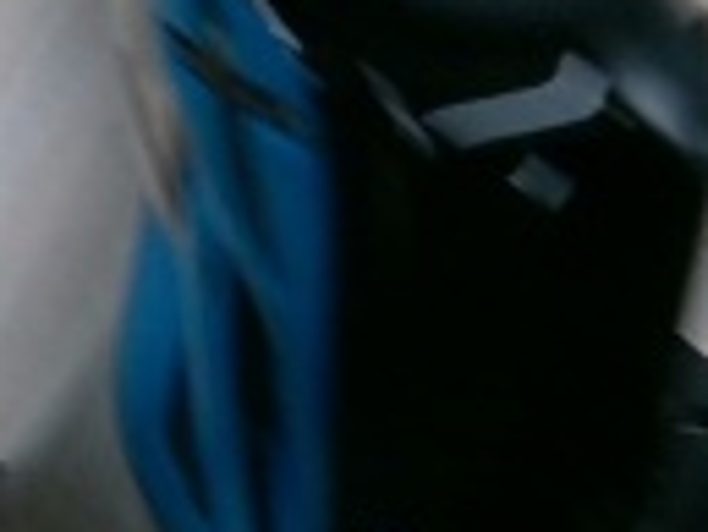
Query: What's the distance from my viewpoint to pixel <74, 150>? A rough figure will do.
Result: 13 cm
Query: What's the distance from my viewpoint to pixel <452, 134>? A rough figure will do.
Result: 6 cm
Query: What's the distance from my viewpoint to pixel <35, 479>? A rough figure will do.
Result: 11 cm
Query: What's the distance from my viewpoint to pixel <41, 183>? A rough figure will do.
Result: 13 cm
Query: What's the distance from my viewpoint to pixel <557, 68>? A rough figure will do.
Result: 6 cm
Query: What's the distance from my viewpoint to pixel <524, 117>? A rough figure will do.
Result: 6 cm
